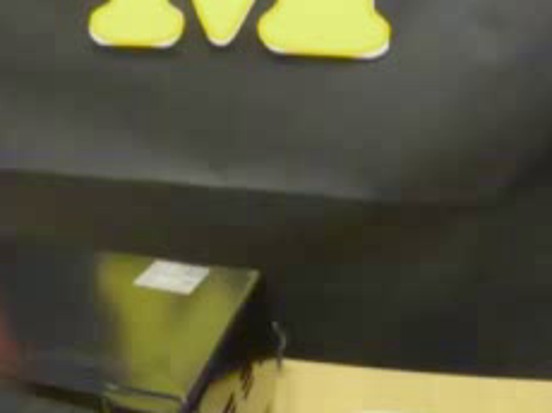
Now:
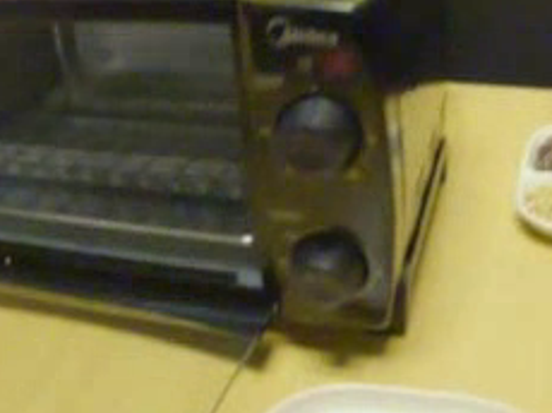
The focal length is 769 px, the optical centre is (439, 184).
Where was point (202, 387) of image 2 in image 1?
out of view
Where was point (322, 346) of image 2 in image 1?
out of view
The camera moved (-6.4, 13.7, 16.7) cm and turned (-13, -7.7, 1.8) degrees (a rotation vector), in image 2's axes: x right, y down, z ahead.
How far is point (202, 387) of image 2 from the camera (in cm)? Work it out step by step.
Same point in image 1: out of view, so can't triangulate
Depth ≈ 38.2 cm
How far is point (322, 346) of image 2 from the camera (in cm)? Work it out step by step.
Same point in image 1: out of view, so can't triangulate
Depth ≈ 41.7 cm
